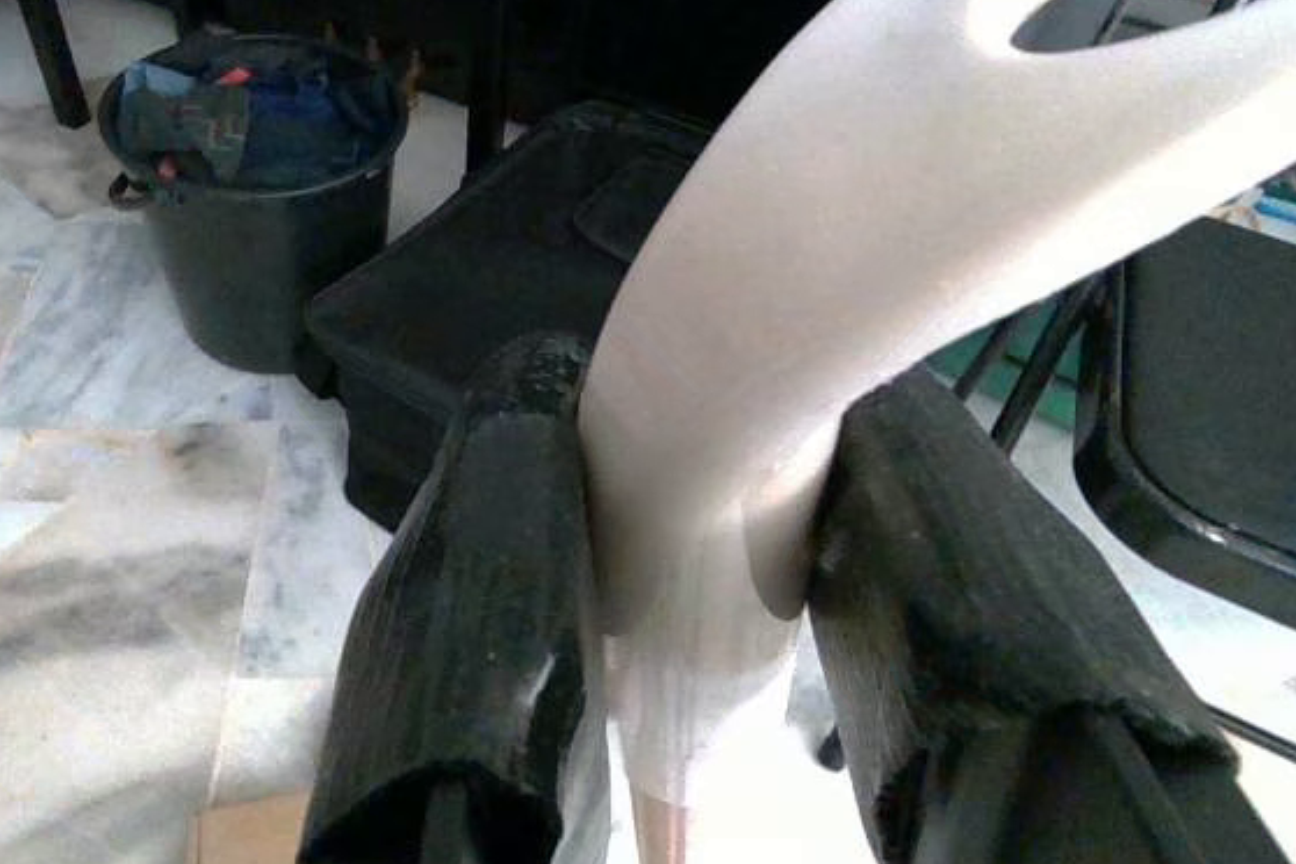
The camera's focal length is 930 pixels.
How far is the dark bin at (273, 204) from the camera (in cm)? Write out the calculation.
True span ~ 26.3 cm
Edge pixels: (119, 176), (387, 225)
Span in pixels = sqrt((387 - 119)**2 + (225 - 176)**2) = 272 px
Distance from the camera = focal length * true span / span in pixels = 930 * 26.3 / 272 = 89.9 cm
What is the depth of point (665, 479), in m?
0.068
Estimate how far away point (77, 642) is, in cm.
79.7
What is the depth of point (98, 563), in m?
0.845
